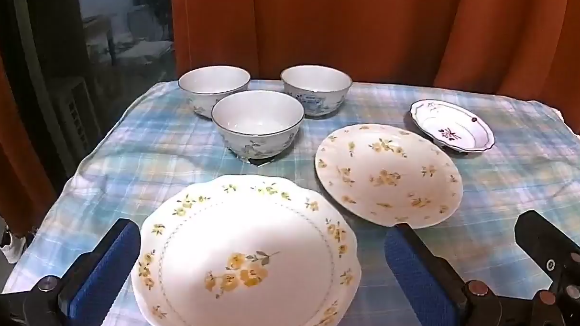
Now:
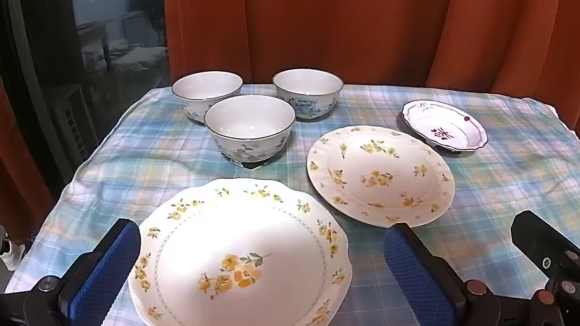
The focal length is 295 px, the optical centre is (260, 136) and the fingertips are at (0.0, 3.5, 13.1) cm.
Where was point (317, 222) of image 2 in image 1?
[325, 221]
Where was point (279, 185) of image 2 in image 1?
[287, 182]
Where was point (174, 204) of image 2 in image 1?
[179, 200]
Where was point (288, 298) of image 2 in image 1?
[295, 297]
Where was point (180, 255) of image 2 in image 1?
[185, 252]
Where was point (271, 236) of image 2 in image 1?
[279, 235]
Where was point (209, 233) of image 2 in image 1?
[215, 231]
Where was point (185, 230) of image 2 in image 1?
[190, 226]
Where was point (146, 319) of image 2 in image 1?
[149, 318]
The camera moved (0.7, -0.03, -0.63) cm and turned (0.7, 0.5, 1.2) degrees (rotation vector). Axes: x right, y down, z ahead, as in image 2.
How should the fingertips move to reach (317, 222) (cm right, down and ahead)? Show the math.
Match in image 1: (325, 221)
Lens distortion: small
Corrected for the turn = (325, 221) rotated by (-0.7, -0.5, -1.2) degrees = (324, 223)
Shift in x = 324 - 317 = 7 px, too small to triangulate
Depth ≈ 29.5 cm
Right of the camera ≈ 5.9 cm
Down from the camera ≈ 8.9 cm
From the fingertips = (right, down, depth) - fingertips = (5.9, 8.9, 29.5) - (0.0, 3.5, 13.1) = (5.9, 5.4, 16.4) cm
Between the fingers? no
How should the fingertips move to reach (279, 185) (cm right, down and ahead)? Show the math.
Match in image 1: (287, 182)
Lens distortion: small
Corrected for the turn = (287, 182) rotated by (-0.7, -0.5, -1.2) degrees = (285, 185)
Shift in x = 285 - 279 = 6 px, too small to triangulate
Depth ≈ 33.4 cm
Right of the camera = (x - centre x) · depth / focal length = (279 - 260) · 33.4 / 295 = 2.2 cm
Down from the camera = (y - centre y) · depth / focal length = (185 - 136) · 33.4 / 295 = 5.5 cm
From the fingertips = (right, down, depth) - fingertips = (2.2, 5.5, 33.4) - (0.0, 3.5, 13.1) = (2.2, 2.0, 20.3) cm
Between the fingers? no
